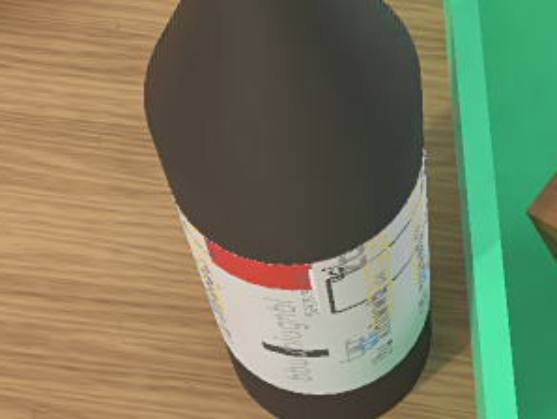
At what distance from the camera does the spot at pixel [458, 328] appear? 23.7 inches
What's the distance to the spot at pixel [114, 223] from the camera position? 25.0 inches
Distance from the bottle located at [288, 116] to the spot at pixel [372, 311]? 4.6 inches
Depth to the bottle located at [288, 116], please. 15.9 inches
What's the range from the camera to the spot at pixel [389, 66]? 16.5 inches
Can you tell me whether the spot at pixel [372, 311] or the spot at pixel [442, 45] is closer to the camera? the spot at pixel [372, 311]
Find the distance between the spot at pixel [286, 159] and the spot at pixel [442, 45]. 10.1 inches
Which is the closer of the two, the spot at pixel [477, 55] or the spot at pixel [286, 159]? the spot at pixel [286, 159]
